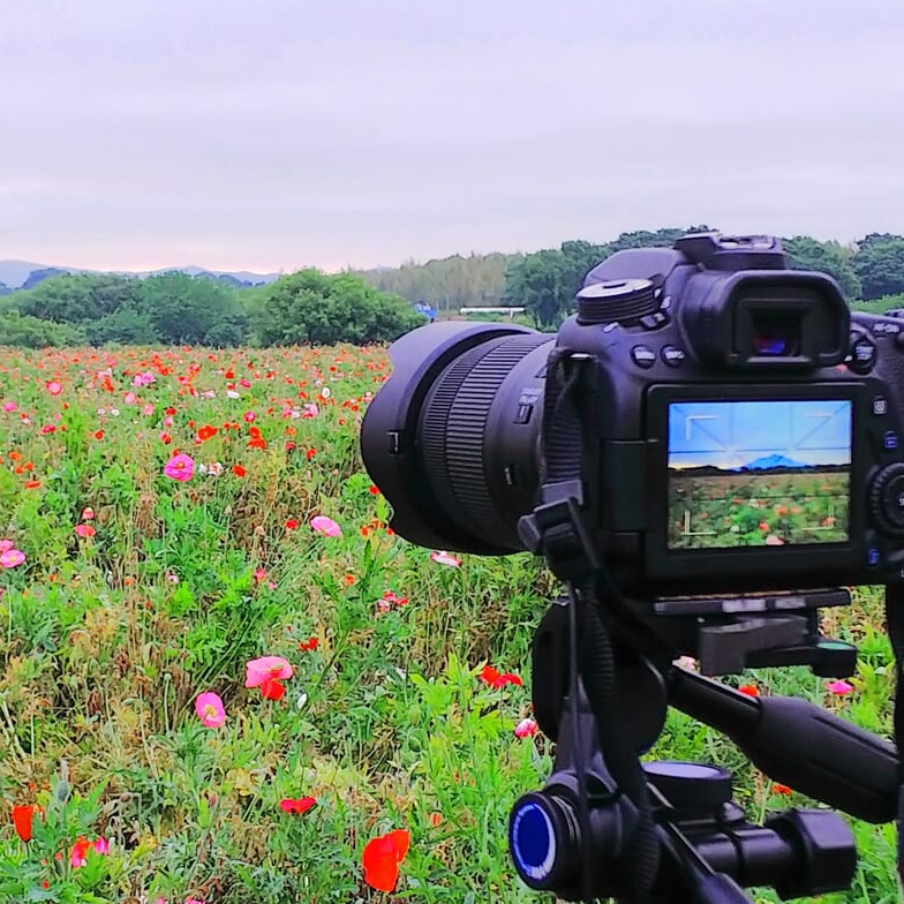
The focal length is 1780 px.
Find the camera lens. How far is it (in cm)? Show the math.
Position in the image: (458, 435)
Edge pixels: (444, 548), (476, 326)
Apparent size = sqrt((476 - 444)^2 + (548 - 326)^2) = 224 px
Actual size ≈ 7.8 cm
Depth = focal length * actual size / apparent size = 1780 * 7.8 / 224 = 62.0 cm
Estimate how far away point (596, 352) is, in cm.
49.8
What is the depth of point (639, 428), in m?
0.48
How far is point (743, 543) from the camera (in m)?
0.49
